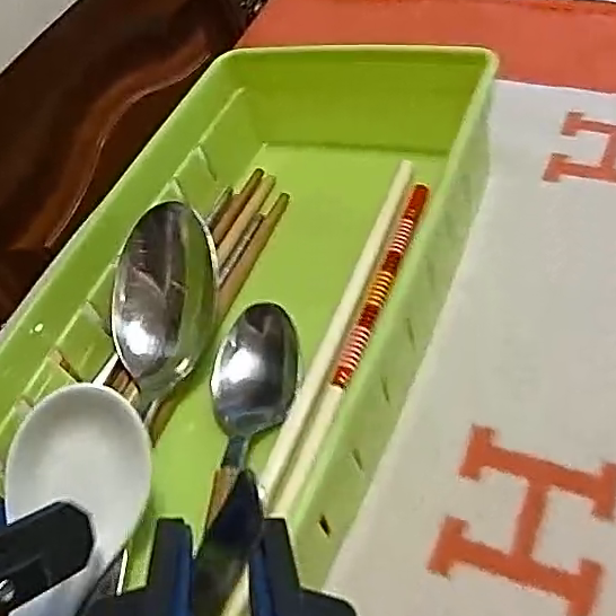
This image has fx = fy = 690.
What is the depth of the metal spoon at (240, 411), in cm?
21.1
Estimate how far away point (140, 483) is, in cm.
18.7
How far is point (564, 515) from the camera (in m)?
0.16
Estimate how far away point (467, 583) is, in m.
0.16
